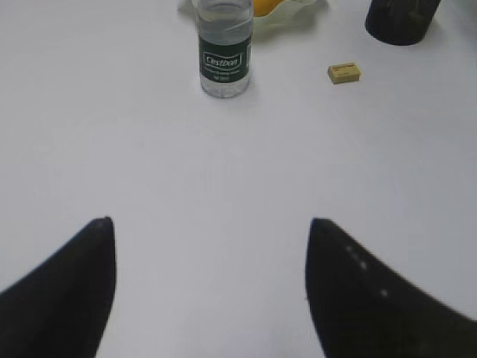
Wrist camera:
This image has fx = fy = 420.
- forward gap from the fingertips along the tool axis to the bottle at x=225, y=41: 332 mm
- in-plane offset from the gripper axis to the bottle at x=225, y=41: right: 19 mm / up: 12 mm
